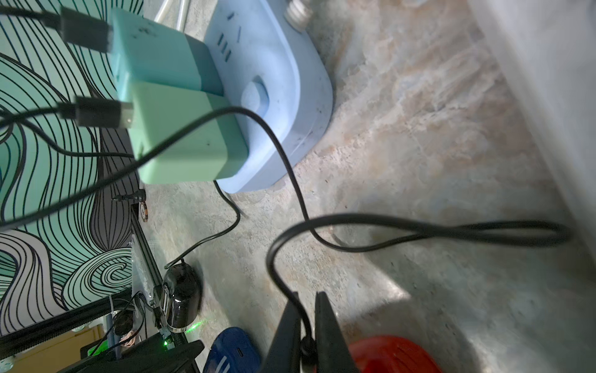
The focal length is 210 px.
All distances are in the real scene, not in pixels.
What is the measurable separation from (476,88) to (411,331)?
9.7cm

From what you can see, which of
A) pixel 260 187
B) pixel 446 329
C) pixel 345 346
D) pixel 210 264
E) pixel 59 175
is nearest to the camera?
pixel 345 346

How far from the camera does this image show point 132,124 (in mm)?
93

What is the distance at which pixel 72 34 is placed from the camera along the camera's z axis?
0.308ft

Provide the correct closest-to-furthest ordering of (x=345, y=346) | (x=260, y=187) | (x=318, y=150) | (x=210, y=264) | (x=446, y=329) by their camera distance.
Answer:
1. (x=345, y=346)
2. (x=446, y=329)
3. (x=318, y=150)
4. (x=260, y=187)
5. (x=210, y=264)

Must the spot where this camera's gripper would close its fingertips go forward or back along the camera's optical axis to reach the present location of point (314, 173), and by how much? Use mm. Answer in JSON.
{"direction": "forward", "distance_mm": 26}

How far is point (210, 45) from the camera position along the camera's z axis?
128mm

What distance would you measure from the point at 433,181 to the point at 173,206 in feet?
1.062

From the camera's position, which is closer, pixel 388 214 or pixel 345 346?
pixel 345 346

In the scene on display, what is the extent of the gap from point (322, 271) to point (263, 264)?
2.31 inches

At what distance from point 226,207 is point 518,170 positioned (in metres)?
0.193

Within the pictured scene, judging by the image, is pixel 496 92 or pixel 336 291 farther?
pixel 336 291

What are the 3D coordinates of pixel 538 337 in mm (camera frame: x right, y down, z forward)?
(78, 47, 69)

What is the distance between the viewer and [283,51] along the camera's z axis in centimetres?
9.3

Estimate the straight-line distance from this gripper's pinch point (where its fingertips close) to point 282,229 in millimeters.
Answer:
56

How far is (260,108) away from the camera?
0.329 feet

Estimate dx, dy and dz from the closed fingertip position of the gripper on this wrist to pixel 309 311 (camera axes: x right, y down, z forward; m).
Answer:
(0.004, 0.025, 0.039)

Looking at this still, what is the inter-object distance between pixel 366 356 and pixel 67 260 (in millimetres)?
654

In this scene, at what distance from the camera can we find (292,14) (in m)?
0.096

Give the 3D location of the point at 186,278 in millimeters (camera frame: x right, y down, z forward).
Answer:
(-139, 105, 249)

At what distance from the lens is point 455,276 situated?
0.082 metres

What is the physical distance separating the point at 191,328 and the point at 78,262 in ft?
1.275

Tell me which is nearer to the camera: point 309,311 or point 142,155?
point 142,155

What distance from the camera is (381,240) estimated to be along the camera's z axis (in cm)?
10.0

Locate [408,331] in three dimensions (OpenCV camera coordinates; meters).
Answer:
(0.049, 0.063, 0.096)

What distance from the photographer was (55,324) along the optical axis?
18.86 inches

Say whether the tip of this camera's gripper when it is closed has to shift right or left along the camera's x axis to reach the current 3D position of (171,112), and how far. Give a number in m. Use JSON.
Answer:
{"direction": "left", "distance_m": 0.060}
